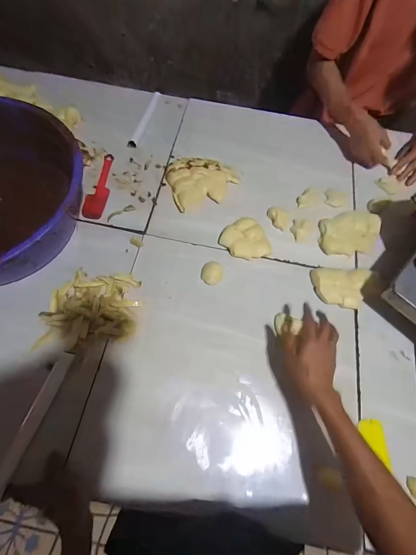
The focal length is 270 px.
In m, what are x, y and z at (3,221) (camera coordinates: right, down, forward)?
(-0.492, -0.134, 0.652)

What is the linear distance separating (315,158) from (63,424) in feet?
2.774

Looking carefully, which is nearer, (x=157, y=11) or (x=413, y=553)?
(x=413, y=553)

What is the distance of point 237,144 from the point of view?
75.9cm

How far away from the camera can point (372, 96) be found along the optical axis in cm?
74.8

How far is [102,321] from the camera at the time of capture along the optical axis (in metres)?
0.522

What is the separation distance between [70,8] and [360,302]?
1255mm

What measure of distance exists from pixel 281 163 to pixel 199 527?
823mm

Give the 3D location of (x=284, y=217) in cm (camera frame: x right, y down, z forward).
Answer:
(18.7, -14.5, 66.1)

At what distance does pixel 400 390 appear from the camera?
553mm

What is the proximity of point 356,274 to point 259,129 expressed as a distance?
0.471 metres

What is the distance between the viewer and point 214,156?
757mm

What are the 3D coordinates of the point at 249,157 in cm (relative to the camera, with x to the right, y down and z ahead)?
(11.6, -33.6, 76.1)

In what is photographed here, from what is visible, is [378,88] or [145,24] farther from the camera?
[145,24]

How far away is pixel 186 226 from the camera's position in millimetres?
648

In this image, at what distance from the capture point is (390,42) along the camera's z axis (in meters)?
0.666

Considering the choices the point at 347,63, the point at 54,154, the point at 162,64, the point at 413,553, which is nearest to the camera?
the point at 413,553

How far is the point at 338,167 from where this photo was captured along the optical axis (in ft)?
2.437

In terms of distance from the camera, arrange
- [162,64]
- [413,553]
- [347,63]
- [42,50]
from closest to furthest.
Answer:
1. [413,553]
2. [347,63]
3. [42,50]
4. [162,64]

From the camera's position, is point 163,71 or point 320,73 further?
point 163,71

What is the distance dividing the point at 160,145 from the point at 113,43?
0.639 metres

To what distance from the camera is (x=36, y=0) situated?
80.6 cm

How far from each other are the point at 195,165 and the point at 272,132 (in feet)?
0.809
